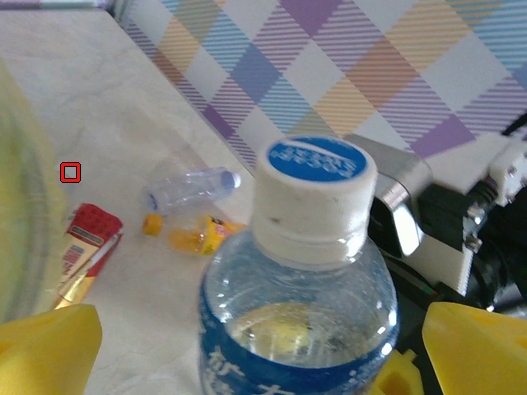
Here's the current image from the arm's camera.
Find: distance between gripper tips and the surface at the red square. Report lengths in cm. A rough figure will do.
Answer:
40 cm
